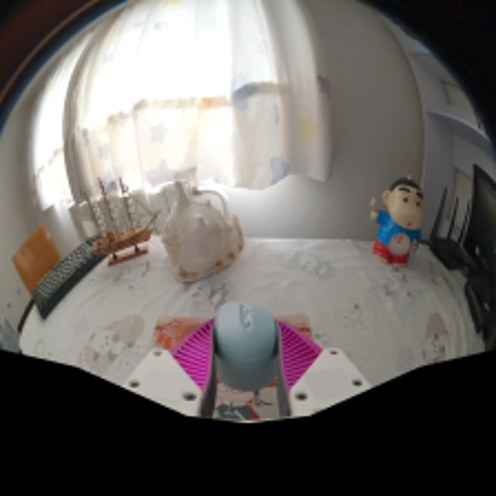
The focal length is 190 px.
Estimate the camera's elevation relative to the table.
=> 274 millimetres.
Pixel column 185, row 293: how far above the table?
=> 0 millimetres.
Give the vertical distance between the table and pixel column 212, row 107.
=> 365 millimetres.
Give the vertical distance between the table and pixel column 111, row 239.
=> 77 millimetres.
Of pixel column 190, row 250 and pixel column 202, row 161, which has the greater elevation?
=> Pixel column 202, row 161.
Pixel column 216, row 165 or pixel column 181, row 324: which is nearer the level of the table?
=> Pixel column 181, row 324.
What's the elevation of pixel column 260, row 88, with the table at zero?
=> 412 millimetres.
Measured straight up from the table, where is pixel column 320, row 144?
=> 248 millimetres.
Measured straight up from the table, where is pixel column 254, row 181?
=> 132 millimetres.
